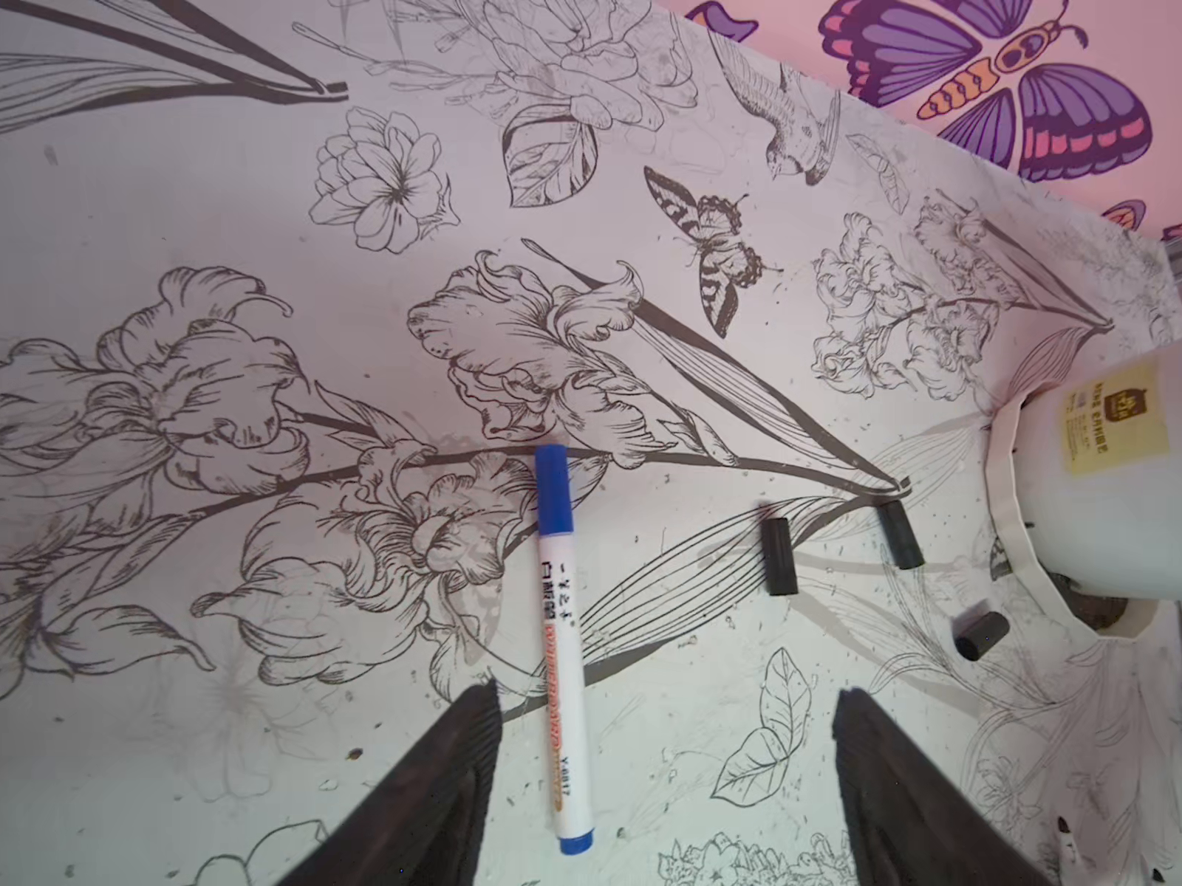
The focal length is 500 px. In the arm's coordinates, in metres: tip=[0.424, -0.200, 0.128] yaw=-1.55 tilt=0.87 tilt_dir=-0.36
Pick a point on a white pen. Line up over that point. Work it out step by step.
White pen: at (559, 637)
Where the gripper would land: (537, 666)
Gap right in the picture ≈ 0.005 m
Gap up in the picture ≈ 0.010 m
Picture right, in the arm's axes = (cos(yaw), sin(yaw)) = (cos(-1.55), sin(-1.55)) = (0.021, -1.000)
Picture up, in the arm's axes = (-sin(yaw), cos(yaw)) = (1.000, 0.021)
Move = gap right × picture right + gap up × picture up = 0.005 × (0.021, -1.000) + 0.010 × (1.000, 0.021) = (0.010, -0.005) m
Goal = tip + move = (0.424, -0.200) + (0.010, -0.005) = (0.434, -0.205) m
Distance to move = √(0.010² + (-0.005)²) = 0.011 m
Lined up before moving (within 0.02 m)? 0.011 < 0.02, so yes
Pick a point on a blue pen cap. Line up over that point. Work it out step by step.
Blue pen cap: at (554, 492)
Where the gripper would land: (537, 666)
Gap right in the picture ≈ -0.001 m
Gap up in the picture ≈ 0.061 m
Picture right, in the arm's axes = (cos(yaw), sin(yaw)) = (cos(-1.55), sin(-1.55)) = (0.021, -1.000)
Picture up, in the arm's axes = (-sin(yaw), cos(yaw)) = (1.000, 0.021)
Move = gap right × picture right + gap up × picture up = -0.001 × (0.021, -1.000) + 0.061 × (1.000, 0.021) = (0.061, 0.002) m
Goal = tip + move = (0.424, -0.200) + (0.061, 0.002) = (0.485, -0.198) m
Distance to move = √(0.061² + 0.002²) = 0.061 m
Lined up before moving (within 0.02 m)? 0.061 ≥ 0.02, so no
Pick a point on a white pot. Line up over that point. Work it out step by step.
White pot: at (1174, 492)
Where the gripper would land: (537, 666)
Gap right in the picture ≈ 0.299 m
Gap up in the picture ≈ 0.072 m
Picture right, in the arm's axes = (cos(yaw), sin(yaw)) = (cos(-1.55), sin(-1.55)) = (0.021, -1.000)
Picture up, in the arm's axes = (-sin(yaw), cos(yaw)) = (1.000, 0.021)
Move = gap right × picture right + gap up × picture up = 0.299 × (0.021, -1.000) + 0.072 × (1.000, 0.021) = (0.078, -0.297) m
Goal = tip + move = (0.424, -0.200) + (0.078, -0.297) = (0.502, -0.497) m
Distance to move = √(0.078² + (-0.297)²) = 0.307 m
Lined up before moving (within 0.02 m)? 0.307 ≥ 0.02, so no
